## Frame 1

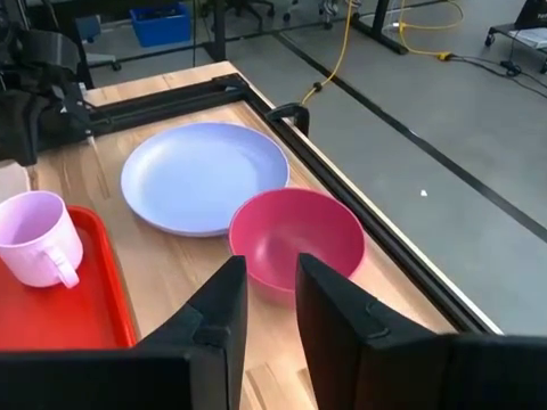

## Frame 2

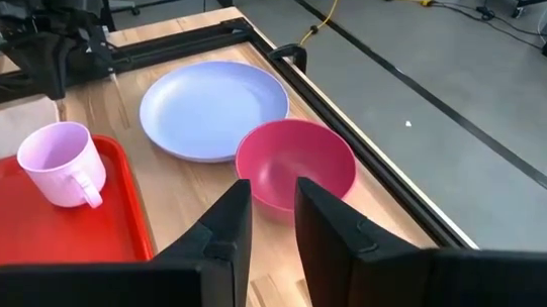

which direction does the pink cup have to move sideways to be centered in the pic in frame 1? Right.
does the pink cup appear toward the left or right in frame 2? Left.
